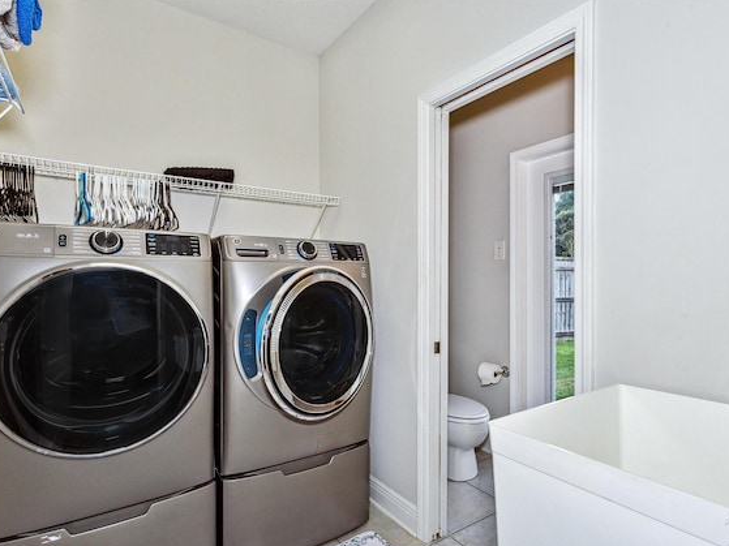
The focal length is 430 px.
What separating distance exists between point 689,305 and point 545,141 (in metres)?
1.67

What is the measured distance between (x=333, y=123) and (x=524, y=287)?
61.2 inches

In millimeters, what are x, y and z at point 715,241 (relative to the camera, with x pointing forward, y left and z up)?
(993, -843, 76)

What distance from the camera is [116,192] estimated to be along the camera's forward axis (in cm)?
182

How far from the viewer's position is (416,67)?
1.96 m

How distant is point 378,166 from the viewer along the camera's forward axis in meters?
2.21

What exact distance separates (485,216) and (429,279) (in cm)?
113

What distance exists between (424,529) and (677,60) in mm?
1952

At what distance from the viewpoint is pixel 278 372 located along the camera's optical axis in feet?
5.55

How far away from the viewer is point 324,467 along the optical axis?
185 cm

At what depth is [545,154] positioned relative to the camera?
2.48m

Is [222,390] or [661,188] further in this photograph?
[222,390]

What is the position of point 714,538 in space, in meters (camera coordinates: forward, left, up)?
(0.58, -0.49, -0.37)

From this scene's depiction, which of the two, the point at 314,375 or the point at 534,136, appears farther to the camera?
the point at 534,136

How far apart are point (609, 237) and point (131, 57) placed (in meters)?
2.35

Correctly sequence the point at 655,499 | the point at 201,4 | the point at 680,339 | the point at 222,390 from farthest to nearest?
the point at 201,4 → the point at 222,390 → the point at 680,339 → the point at 655,499

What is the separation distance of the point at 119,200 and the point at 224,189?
593mm

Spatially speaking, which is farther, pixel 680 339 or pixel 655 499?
pixel 680 339

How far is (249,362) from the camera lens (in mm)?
1656

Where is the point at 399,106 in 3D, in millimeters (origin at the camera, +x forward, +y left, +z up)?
(2060, -173, 809)

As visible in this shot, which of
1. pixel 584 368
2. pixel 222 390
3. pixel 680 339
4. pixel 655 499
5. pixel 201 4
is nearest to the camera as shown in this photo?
pixel 655 499

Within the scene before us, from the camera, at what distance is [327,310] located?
1877 mm

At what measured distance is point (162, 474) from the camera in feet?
5.04
